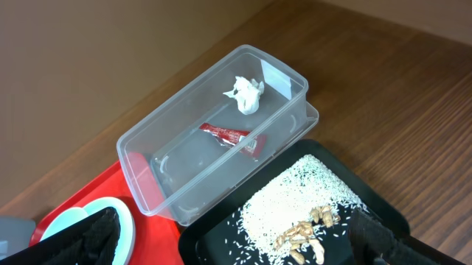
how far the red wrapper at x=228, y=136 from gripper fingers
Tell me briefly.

My estimate: 36.3cm.

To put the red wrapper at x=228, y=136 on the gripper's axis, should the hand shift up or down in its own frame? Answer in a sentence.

Go down.

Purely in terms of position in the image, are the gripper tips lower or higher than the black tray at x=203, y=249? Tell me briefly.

In the image, the gripper tips appear higher than the black tray at x=203, y=249.

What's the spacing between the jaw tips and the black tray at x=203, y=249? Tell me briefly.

Something like 32.5cm.

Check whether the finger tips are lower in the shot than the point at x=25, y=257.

No.

